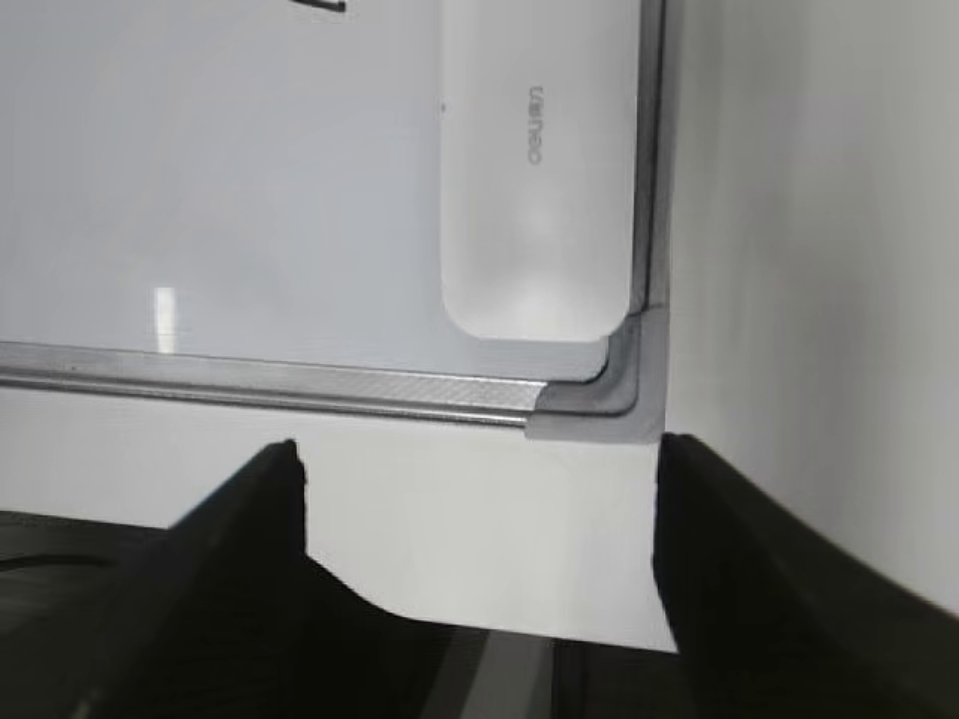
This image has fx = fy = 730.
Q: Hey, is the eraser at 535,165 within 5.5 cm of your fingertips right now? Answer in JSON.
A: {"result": false}
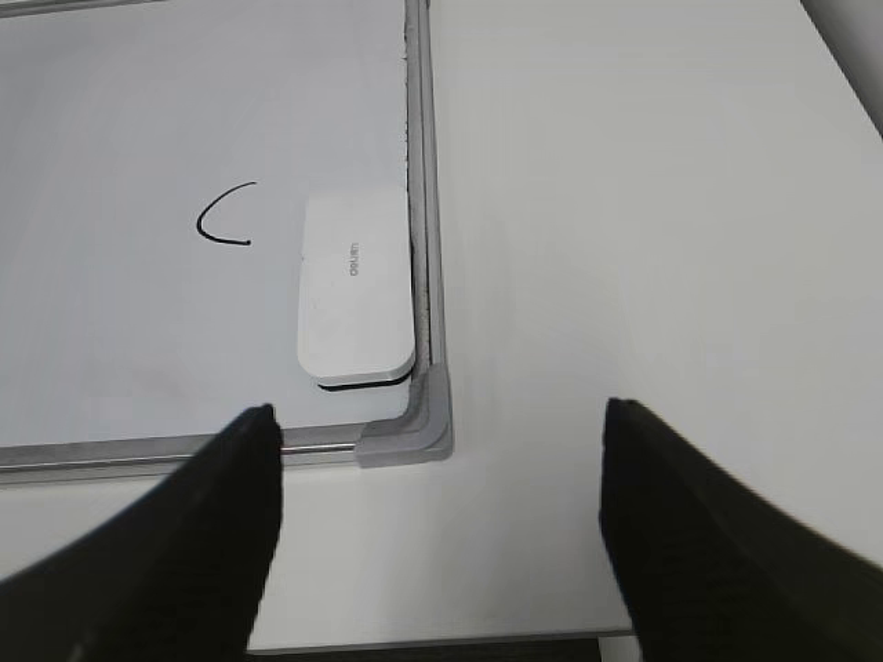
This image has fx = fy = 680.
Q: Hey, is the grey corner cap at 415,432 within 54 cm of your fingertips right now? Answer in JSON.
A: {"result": true}
